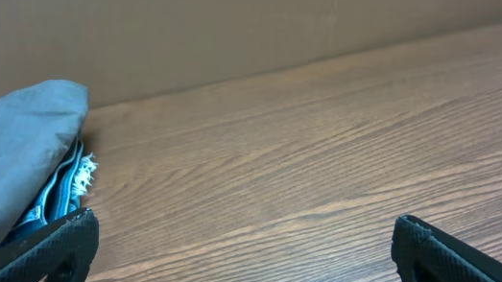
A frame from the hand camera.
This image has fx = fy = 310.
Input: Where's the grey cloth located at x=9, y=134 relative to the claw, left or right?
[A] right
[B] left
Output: [B] left
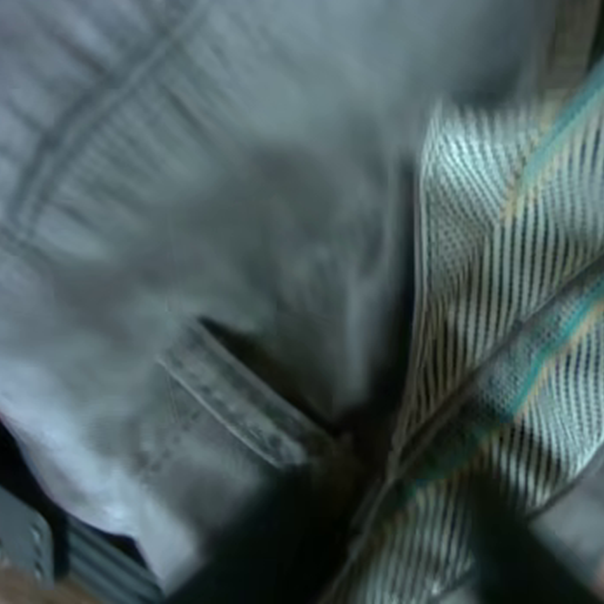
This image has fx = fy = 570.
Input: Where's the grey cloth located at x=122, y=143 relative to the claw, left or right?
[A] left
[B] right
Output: [A] left
